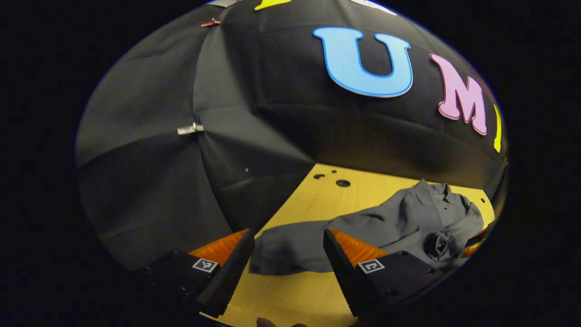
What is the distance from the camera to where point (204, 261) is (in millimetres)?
62

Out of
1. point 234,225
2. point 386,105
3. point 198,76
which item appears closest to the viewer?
point 386,105

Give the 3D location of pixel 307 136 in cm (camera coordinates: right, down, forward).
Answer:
(6.5, -13.2, 54.7)

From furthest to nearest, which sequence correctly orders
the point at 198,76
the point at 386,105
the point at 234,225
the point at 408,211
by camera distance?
the point at 234,225
the point at 198,76
the point at 386,105
the point at 408,211

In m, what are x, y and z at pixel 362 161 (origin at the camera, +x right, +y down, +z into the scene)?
(0.291, -0.022, 0.535)

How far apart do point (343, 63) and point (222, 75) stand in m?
0.46

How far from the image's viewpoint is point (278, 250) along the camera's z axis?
23.5 cm

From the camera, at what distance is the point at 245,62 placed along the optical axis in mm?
414

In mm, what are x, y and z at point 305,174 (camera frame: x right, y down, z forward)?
(67, 38, 644)

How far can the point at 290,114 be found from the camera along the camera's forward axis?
497mm

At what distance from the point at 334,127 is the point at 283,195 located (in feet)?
1.31

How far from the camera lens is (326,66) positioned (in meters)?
0.34

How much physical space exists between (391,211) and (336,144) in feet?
1.10

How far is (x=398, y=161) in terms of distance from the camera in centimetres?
45.3

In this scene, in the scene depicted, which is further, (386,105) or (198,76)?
(198,76)

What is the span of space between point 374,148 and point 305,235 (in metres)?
0.42

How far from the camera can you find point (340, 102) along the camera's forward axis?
1.341 feet

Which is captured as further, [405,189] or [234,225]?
[234,225]

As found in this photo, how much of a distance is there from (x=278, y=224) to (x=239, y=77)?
606 mm

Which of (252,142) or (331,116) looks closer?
(331,116)

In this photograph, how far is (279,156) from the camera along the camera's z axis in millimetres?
602

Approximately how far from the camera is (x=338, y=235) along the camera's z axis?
0.401 ft

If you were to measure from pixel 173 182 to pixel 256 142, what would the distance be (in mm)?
378
